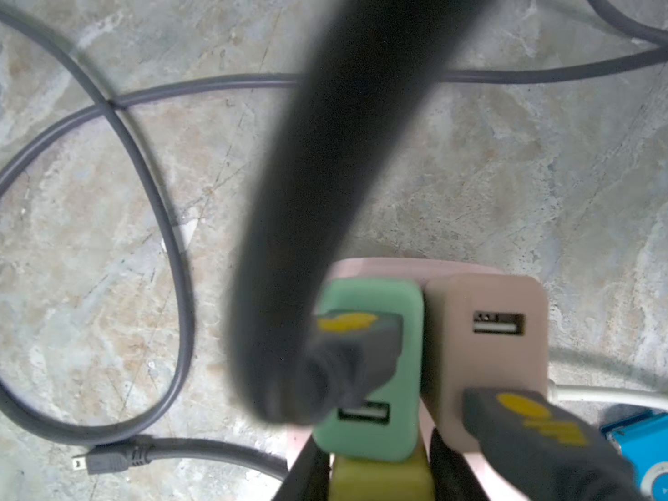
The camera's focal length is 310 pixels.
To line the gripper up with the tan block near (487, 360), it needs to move 1 in right.
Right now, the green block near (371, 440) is 1 in from the gripper tips.
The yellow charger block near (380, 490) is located 1 in from the end effector's fingertips.
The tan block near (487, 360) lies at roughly 3 in from the camera.
